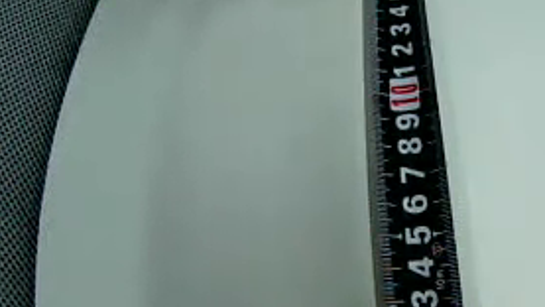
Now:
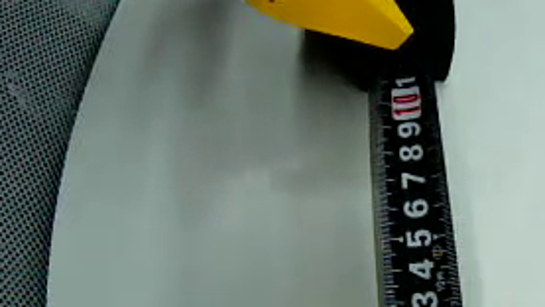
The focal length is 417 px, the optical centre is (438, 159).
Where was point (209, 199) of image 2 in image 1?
[228, 9]
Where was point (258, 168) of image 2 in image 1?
out of view
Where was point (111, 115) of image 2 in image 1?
out of view
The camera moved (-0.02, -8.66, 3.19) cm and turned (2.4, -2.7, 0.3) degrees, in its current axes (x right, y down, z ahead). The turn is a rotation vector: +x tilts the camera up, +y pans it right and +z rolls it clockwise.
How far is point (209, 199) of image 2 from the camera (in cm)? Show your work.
In image 1: (228, 9)
Lens distortion: too large to triangulate
Depth by eye: about 16.1 cm
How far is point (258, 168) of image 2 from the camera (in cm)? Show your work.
In image 1: out of view, so can't triangulate
Depth by eye: about 16.5 cm
